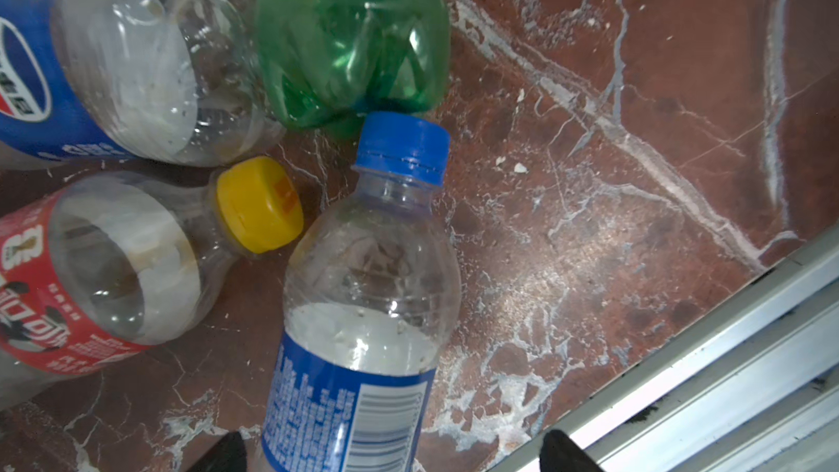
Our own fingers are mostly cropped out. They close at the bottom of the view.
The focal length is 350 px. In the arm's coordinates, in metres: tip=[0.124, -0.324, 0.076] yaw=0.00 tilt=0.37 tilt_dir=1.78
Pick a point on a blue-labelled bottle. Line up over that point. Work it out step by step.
Blue-labelled bottle: pixel (373, 285)
Going straight down, the gripper lands at: (393, 428)
Offset right in the image ≈ -0.006 m
Offset up in the image ≈ 0.041 m
Image right, in the arm's axes = (cos(yaw), sin(yaw)) = (cos(0.00), sin(0.00)) = (1.000, 0.000)
Image up, in the arm's axes = (-sin(yaw), cos(yaw)) = (0.000, 1.000)
Move = offset right * image right + offset up * image up = -0.006 * (1.000, 0.000) + 0.041 * (0.000, 1.000) = (-0.006, 0.041) m
Goal = tip + move = (0.124, -0.324) + (-0.006, 0.041) = (0.118, -0.283) m
Length of the move = sqrt((-0.006)^2 + 0.041^2) = 0.041 m
Lined up already (within 0.02 m)? 0.041 >= 0.02, so no
